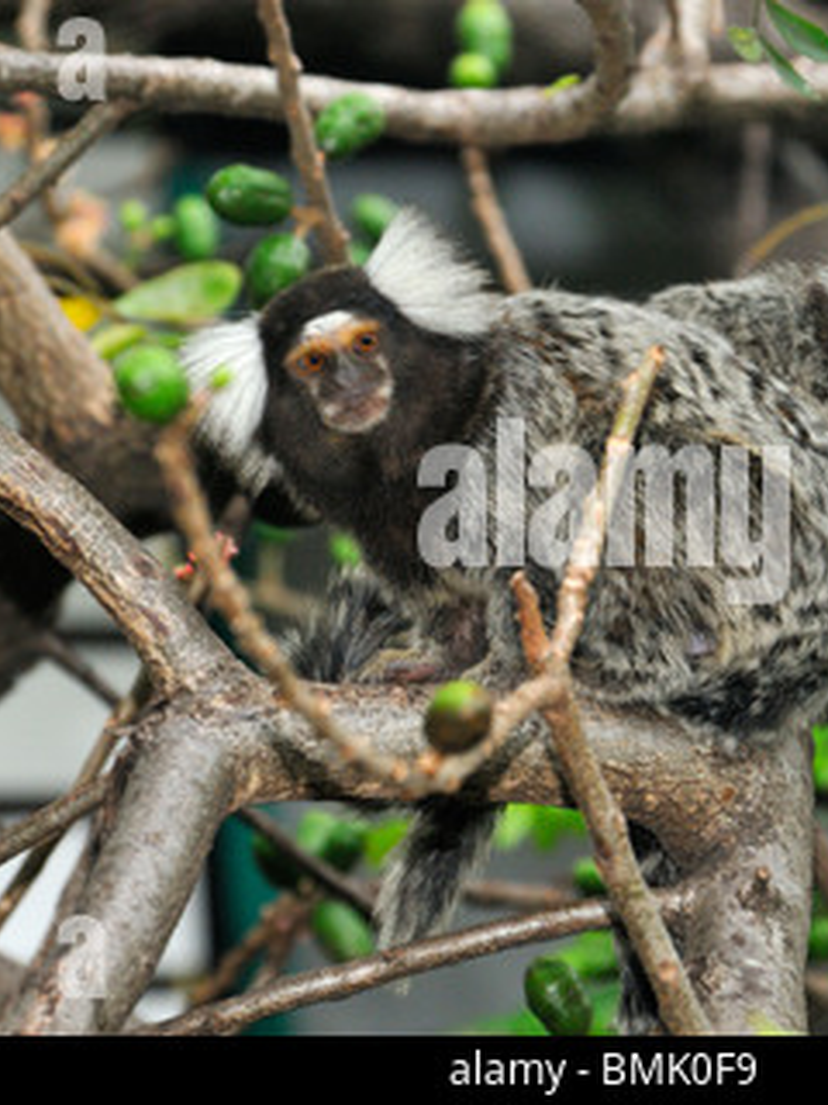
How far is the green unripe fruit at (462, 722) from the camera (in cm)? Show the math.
Opposite edges: (458, 680), (458, 754)
True size: about 4.9 cm
Size in pixels = 754 - 680 = 74 px
Focal length: about 1740 px
Distance = focal length * true size / size in pixels = 1740 * 4.9 / 74 = 115.2 cm
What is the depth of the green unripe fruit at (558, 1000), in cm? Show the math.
Opposite edges: (558, 956), (558, 1036)
True size: about 9.2 cm
Size in pixels = 1036 - 956 = 80 px
Distance = focal length * true size / size in pixels = 1740 * 9.2 / 80 = 200.1 cm
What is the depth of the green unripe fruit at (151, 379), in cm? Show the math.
Opposite edges: (152, 342), (152, 425)
True size: about 9.3 cm
Size in pixels = 425 - 342 = 83 px
Distance = focal length * true size / size in pixels = 1740 * 9.3 / 83 = 195.0 cm
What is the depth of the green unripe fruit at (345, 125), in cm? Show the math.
Opposite edges: (314, 125), (385, 125)
True size: about 10.0 cm
Size in pixels = 385 - 314 = 71 px
Distance = focal length * true size / size in pixels = 1740 * 10.0 / 71 = 245.1 cm
